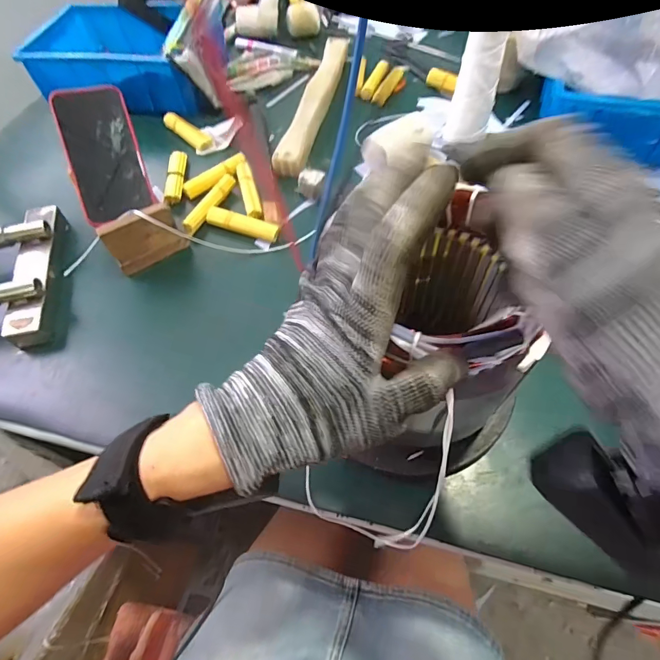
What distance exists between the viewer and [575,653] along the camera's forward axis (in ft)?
2.654

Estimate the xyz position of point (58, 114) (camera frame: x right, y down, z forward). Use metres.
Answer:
(-0.321, -0.255, 0.480)

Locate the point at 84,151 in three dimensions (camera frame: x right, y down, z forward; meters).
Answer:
(-0.296, -0.214, 0.487)

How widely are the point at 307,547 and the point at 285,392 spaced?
45.9 cm

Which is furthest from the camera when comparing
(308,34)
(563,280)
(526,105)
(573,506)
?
(308,34)

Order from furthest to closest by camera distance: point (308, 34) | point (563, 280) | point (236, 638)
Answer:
point (308, 34), point (236, 638), point (563, 280)

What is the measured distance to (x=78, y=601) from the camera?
22.23 inches

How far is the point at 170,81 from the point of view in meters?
0.626

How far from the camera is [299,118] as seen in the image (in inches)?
22.96

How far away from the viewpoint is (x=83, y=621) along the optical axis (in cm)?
57.6

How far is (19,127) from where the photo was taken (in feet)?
2.155

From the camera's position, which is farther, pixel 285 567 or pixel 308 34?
pixel 308 34

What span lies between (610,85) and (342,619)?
2.277 ft

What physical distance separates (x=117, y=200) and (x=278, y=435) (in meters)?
0.435

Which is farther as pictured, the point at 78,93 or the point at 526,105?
the point at 526,105

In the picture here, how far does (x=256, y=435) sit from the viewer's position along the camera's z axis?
6.83 inches

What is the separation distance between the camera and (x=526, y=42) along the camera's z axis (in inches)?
20.58

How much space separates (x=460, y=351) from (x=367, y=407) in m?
0.062

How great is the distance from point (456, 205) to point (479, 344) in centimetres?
7.6

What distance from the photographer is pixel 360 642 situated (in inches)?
16.18

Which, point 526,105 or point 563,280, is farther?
point 526,105

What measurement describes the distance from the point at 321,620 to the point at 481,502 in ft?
0.774

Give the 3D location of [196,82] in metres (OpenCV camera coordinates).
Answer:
(-0.203, -0.375, 0.613)
